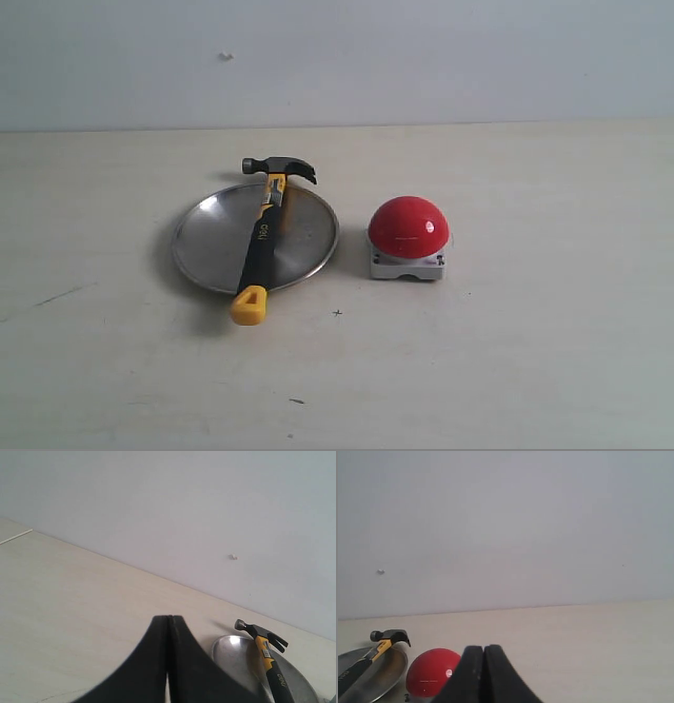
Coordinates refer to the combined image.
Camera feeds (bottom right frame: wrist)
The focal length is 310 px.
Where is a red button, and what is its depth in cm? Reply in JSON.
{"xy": [431, 671], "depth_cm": 44.5}
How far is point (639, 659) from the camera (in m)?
0.489
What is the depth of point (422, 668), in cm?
45.3
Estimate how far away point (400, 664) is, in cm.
57.8
